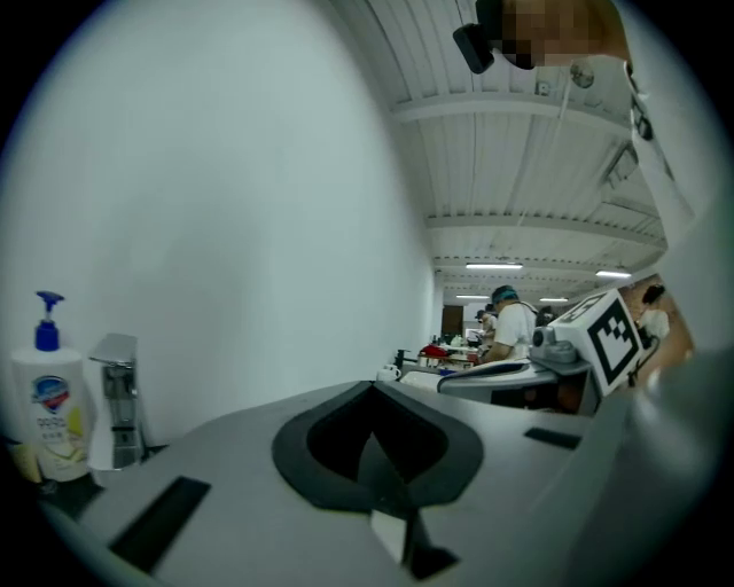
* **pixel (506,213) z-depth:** 209.3 centimetres
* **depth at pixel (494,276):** 368.1 centimetres
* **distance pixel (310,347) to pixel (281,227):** 31.5 centimetres
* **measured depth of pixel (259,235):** 30.5 centimetres
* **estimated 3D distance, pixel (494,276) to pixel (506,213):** 204.2 centimetres
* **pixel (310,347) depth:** 44.8 centimetres
